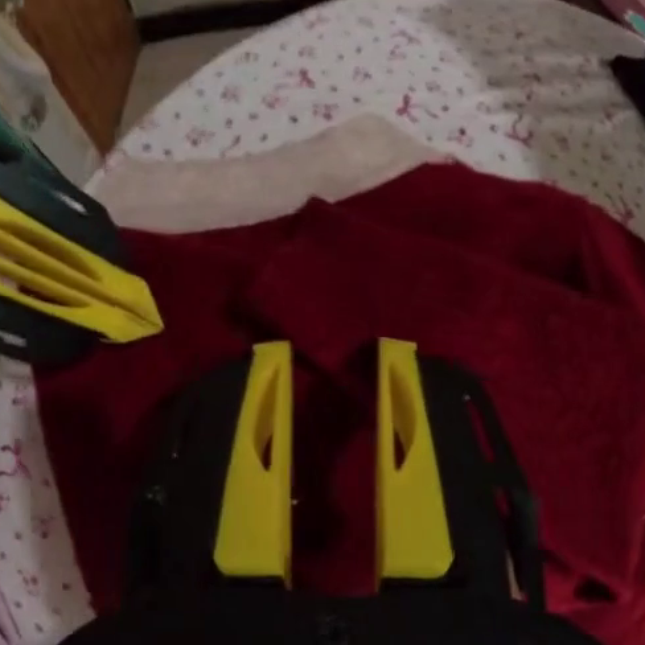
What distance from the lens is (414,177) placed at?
20.1 centimetres

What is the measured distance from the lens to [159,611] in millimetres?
44

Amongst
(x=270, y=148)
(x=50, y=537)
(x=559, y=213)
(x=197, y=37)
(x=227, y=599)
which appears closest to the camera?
(x=227, y=599)

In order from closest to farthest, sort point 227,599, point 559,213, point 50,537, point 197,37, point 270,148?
1. point 227,599
2. point 50,537
3. point 559,213
4. point 270,148
5. point 197,37

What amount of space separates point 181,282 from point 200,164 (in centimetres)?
9.5

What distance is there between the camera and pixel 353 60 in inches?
10.08

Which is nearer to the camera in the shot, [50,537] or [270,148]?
[50,537]

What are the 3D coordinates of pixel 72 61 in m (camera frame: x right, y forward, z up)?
(-0.717, 0.780, 0.765)

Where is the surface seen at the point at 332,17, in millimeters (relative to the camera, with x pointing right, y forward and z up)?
(9, 278, 279)

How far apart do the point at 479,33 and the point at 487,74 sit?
0.220 feet

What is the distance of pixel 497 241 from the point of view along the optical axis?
17.4 cm

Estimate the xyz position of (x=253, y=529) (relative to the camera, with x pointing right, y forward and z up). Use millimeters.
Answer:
(-13, 63, -39)

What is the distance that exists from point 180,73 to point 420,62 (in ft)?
4.350

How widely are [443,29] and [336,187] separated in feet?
0.737

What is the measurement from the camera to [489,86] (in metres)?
0.250

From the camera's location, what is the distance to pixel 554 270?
0.170m

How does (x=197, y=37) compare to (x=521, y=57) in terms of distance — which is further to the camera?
(x=197, y=37)

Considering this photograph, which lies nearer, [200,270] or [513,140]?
[200,270]

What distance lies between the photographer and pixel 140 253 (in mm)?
175

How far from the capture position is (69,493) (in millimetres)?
139

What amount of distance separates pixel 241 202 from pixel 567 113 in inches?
10.71

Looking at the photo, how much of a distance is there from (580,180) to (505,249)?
0.124 metres

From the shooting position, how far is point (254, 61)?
255 millimetres
